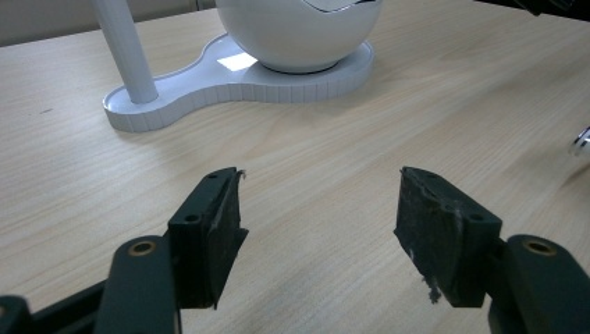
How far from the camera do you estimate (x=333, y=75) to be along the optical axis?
0.251 metres

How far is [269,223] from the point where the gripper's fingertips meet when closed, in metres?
0.051

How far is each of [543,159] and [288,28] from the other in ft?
0.612

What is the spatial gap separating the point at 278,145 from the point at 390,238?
0.094 meters

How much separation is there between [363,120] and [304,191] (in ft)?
0.286

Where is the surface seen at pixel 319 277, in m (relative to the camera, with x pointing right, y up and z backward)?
(0.011, -0.048, -0.130)

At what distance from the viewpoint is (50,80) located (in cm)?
28.2

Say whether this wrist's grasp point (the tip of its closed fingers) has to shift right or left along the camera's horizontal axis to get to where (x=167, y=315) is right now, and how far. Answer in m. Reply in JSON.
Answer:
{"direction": "left", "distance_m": 0.031}

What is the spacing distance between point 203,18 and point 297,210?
38.2cm

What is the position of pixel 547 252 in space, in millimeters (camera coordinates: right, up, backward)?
(52, -18, -61)

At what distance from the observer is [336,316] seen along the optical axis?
0.386 ft

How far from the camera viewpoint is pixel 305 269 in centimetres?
13.3

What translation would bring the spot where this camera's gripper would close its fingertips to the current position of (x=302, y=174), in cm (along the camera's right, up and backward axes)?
(-0.5, 0.2, -6.8)

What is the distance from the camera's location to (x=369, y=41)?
0.354 metres

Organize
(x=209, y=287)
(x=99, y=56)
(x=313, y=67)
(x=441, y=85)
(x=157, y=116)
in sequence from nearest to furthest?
(x=209, y=287) → (x=157, y=116) → (x=313, y=67) → (x=441, y=85) → (x=99, y=56)

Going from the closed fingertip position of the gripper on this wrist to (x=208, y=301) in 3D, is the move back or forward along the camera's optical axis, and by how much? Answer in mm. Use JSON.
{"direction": "back", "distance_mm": 40}

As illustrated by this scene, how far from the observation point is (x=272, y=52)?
22.6 cm

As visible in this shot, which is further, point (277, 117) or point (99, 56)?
point (99, 56)

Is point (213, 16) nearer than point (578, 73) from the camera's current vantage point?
No

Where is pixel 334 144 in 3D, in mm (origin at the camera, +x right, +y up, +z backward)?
(28, 15, -202)

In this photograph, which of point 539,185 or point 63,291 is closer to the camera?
point 63,291

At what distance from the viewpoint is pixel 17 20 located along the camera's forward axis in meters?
1.160

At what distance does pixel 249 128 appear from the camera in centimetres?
21.7

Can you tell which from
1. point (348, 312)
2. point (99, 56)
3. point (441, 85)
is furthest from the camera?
point (99, 56)

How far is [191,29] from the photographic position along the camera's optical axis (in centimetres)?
38.8

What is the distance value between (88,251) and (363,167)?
152 millimetres

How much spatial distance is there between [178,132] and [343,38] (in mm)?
137
